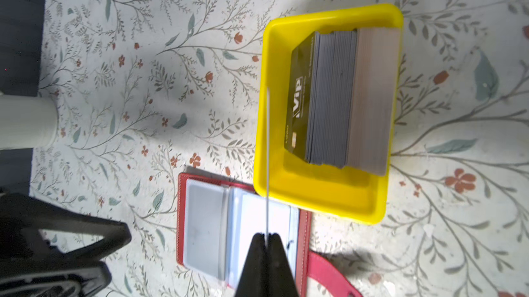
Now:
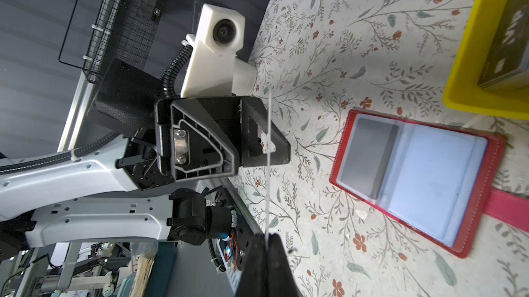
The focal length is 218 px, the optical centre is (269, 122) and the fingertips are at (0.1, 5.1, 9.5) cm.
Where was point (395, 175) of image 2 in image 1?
[235, 249]
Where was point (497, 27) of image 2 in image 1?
[288, 89]
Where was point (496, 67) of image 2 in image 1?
[292, 140]
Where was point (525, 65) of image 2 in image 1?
[309, 154]
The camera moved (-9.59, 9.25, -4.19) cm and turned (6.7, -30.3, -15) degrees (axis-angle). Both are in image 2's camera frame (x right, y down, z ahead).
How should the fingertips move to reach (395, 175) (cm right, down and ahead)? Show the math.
Same point in image 1: (235, 249)
Lens distortion: small
Corrected for the turn = (235, 249) rotated by (-6.7, 30.3, 15) degrees = (315, 290)
Shift in y = 290 − 175 = 115 px
Pixels from centre = 290 − 122 = 168 px
Depth = (focal length × move down − pixels from centre × move ahead) ÷ shift = (218 × 9.25 − 168 × (-4.19)) ÷ 115 = (2016.5 − (-703.92)) ÷ 115 = 2720.42 ÷ 115 = 23.7 cm
Right of the camera ≈ 13.7 cm
Down from the camera ≈ 5.3 cm
Offset = (right, down, depth) − fingertips = (13.7, 5.3, 23.7) − (0.1, 5.1, 9.5) = (13.6, 0.2, 14.2) cm
Would closing now pinch that exact spot? no
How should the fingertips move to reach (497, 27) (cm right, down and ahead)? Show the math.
Same point in image 1: (288, 89)
Lens distortion: small
Corrected for the turn = (288, 89) rotated by (-6.7, 30.3, 15) degrees = (428, 135)
Shift in y = 135 − 27 = 108 px
Pixels from centre = 135 − 122 = 13 px
Depth = (focal length × move down − pixels from centre × move ahead) ÷ shift = (218 × 9.25 − 13 × (-4.19)) ÷ 108 = (2016.5 − (-54.47)) ÷ 108 = 2070.97 ÷ 108 = 19.2 cm
Right of the camera ≈ 20.2 cm
Down from the camera ≈ -7.8 cm
Offset = (right, down, depth) − fingertips = (20.2, -7.8, 19.2) − (0.1, 5.1, 9.5) = (20.1, -12.9, 9.7) cm
Would closing now pinch that exact spot? no
